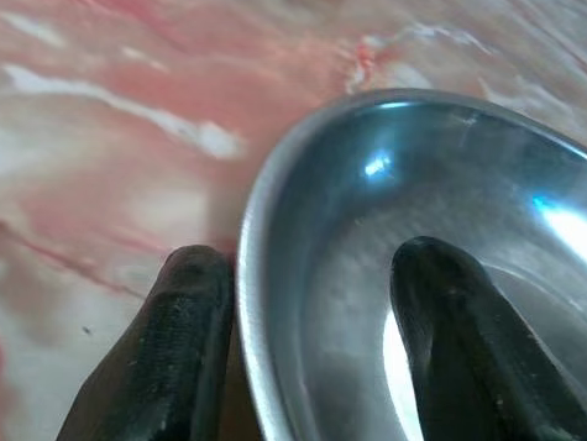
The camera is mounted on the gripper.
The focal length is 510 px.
Q1. How far is the spot at pixel (58,309) beyond the spot at pixel (205,326) as seen from the camera?
A: 4 centimeters B: 2 centimeters C: 1 centimeter D: 7 centimeters
A1. A: 4 centimeters

Q2. In terms of depth, which comes first from the camera: the spot at pixel (438,294) or the plate at (535,258)?
A: the plate at (535,258) B: the spot at pixel (438,294)
A2. B: the spot at pixel (438,294)

Q3. what is distance between the spot at pixel (426,155) and the plate at (535,258)
A: 16 centimeters B: 6 centimeters C: 10 centimeters
A3. B: 6 centimeters

Q4. 15 centimeters: is the spot at pixel (187,47) farther than that from the camera?
A: Yes B: No
A4. A: Yes

Q5. Let me know the depth of the spot at pixel (108,216).
A: 9 centimeters B: 13 centimeters
A5. B: 13 centimeters

Q6. Camera-to-spot at pixel (256,326) range?
A: 16 centimeters B: 9 centimeters
A6. B: 9 centimeters

Q7. What is the depth value of the spot at pixel (426,155)?
A: 11 centimeters B: 18 centimeters
A7. B: 18 centimeters

Q8. How far are the spot at pixel (108,216) and the spot at pixel (256,326) from each other?
A: 20 centimeters B: 11 centimeters C: 35 centimeters D: 7 centimeters
A8. D: 7 centimeters

